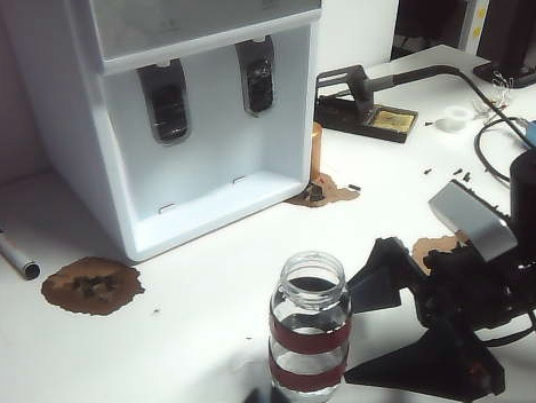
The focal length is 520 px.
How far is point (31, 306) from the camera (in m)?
0.532
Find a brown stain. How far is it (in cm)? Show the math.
Location: (95, 285)
Opposite edges: (41, 286), (141, 286)
Size in pixels = 141 - 41 = 100 px
True size: about 10.6 cm
Distance from the camera = focal length * true size / size in pixels = 520 * 10.6 / 100 = 55.1 cm
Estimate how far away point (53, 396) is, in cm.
45.3
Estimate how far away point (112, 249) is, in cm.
59.5
